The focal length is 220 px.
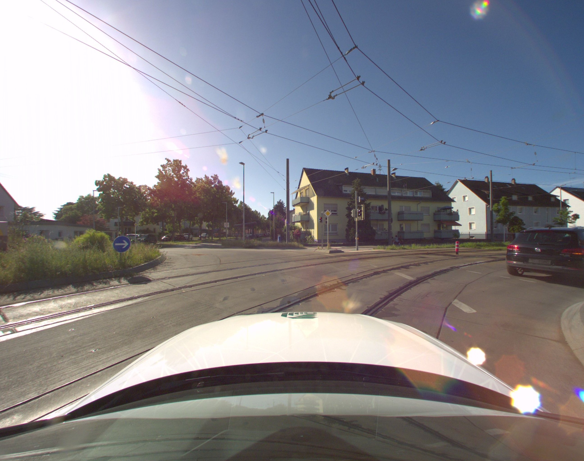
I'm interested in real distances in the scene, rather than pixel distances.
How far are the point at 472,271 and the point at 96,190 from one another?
48061 millimetres

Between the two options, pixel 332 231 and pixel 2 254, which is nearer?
pixel 2 254

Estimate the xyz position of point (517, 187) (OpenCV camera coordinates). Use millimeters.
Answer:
(46695, -8645, 46092)

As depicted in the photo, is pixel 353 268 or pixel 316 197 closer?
pixel 353 268

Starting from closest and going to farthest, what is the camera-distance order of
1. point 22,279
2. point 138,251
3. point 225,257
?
point 22,279 → point 138,251 → point 225,257

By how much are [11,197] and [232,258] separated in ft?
136

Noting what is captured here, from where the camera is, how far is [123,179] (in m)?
37.7

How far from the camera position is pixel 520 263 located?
6.62 m

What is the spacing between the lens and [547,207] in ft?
141

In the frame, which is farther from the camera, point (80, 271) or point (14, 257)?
point (14, 257)

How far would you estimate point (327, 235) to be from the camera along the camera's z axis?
30.4 metres

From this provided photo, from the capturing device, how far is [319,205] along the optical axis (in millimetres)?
30125

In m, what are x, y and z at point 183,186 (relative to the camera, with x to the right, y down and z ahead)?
(-18.18, -6.86, 35.15)

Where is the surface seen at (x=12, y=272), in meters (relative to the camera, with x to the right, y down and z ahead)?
(-7.32, 1.12, 5.64)

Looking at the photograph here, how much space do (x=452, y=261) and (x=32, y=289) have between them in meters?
15.2

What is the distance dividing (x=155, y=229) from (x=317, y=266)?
229 ft

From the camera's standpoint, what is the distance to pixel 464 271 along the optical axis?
26.3 ft

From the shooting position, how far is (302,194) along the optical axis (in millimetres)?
36982

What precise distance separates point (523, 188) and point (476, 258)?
5336 cm

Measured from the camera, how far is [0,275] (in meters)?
5.47

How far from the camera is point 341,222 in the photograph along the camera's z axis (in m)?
31.0

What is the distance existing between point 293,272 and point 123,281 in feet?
17.0

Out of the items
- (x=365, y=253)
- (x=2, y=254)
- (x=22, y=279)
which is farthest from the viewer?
(x=365, y=253)
